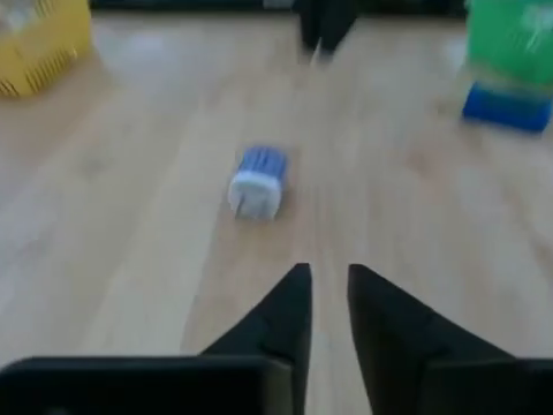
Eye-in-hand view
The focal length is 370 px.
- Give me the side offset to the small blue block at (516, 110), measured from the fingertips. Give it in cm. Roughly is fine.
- right by 16 cm
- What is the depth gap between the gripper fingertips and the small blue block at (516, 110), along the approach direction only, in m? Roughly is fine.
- 0.20 m
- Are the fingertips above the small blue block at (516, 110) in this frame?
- no
